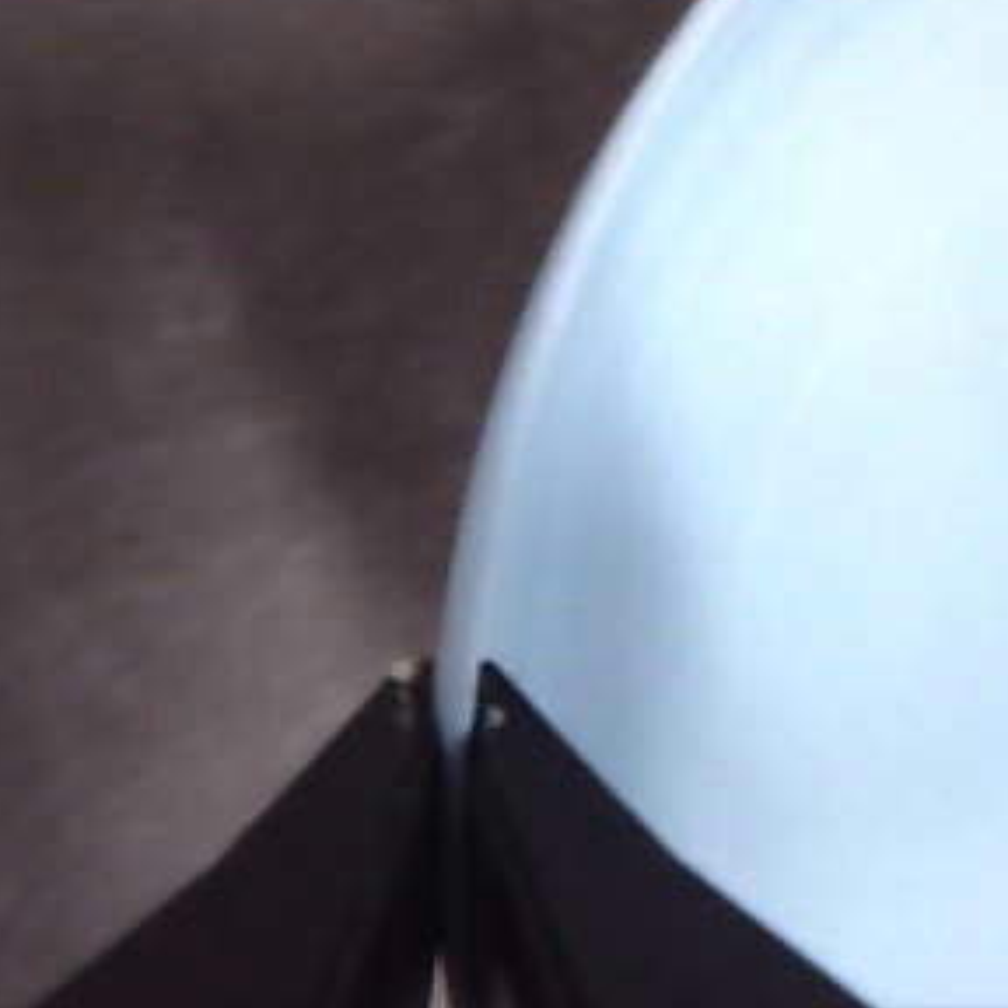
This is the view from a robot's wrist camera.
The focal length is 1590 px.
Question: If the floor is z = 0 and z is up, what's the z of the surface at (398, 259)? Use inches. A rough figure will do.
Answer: Its height is 0 in.

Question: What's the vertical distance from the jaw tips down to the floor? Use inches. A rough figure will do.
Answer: The drop is 6 in.

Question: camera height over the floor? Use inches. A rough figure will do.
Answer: It's 12 in up.

